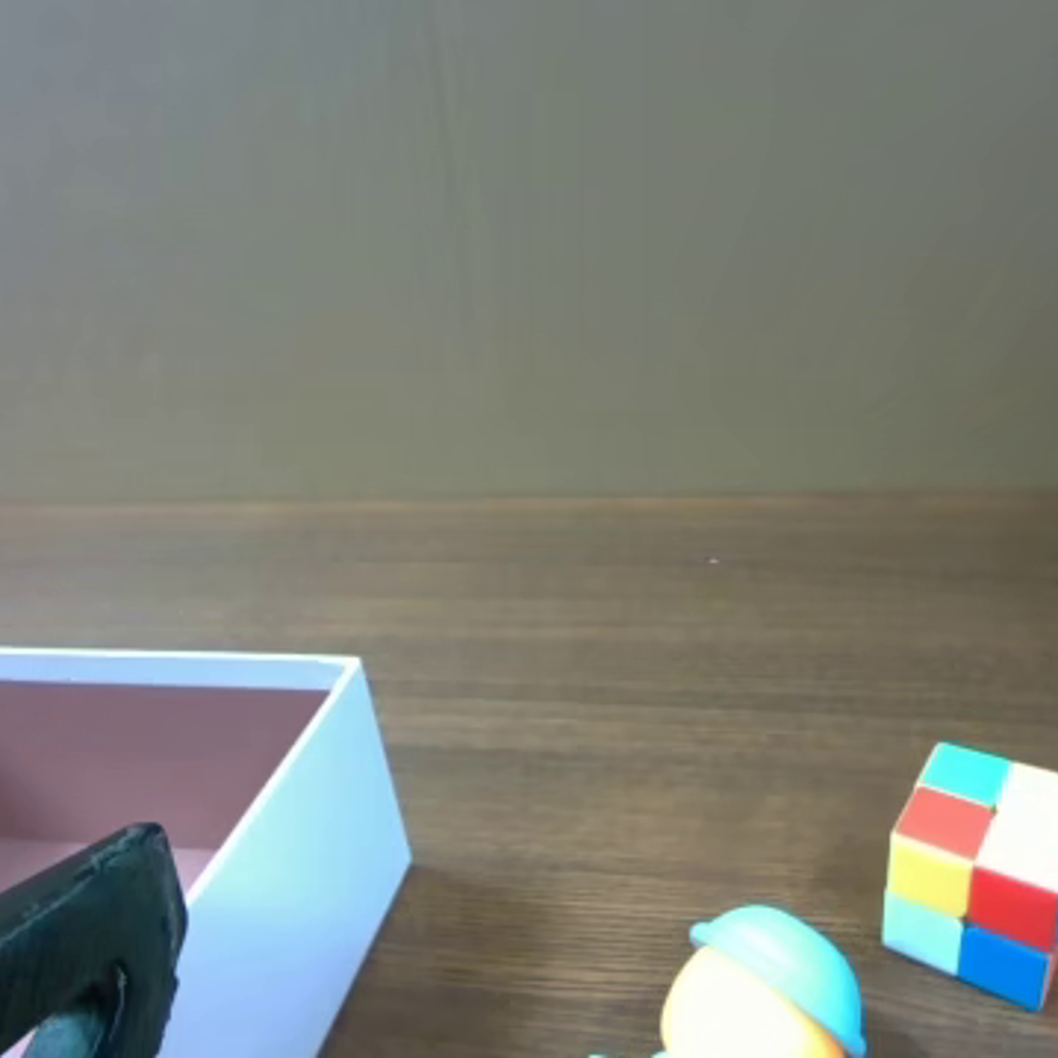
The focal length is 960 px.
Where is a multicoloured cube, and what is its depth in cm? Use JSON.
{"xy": [988, 841], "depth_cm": 27.7}
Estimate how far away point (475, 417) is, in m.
0.640
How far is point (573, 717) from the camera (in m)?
0.428
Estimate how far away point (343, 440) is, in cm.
66.1
